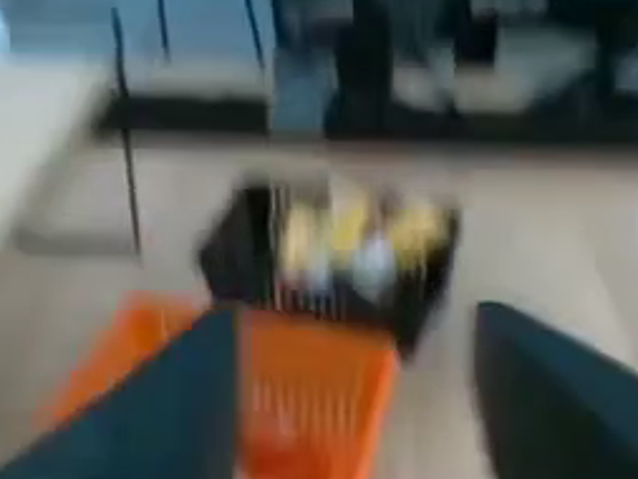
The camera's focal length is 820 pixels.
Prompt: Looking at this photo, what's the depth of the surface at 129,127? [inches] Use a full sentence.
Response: In this image, the depth of the surface at 129,127 is roughly 29.5 in.

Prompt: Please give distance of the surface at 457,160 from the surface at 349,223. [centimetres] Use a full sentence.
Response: From the surface at 457,160 to the surface at 349,223 it is 23.2 cm.

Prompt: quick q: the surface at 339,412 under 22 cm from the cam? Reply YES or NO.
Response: NO

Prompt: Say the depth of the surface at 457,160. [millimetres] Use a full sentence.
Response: Measured from the camera, the surface at 457,160 is 733 mm away.

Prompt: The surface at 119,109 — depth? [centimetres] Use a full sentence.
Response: The surface at 119,109 lies at roughly 76.1 cm from the camera.

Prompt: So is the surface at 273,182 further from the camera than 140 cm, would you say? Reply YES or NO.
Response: NO

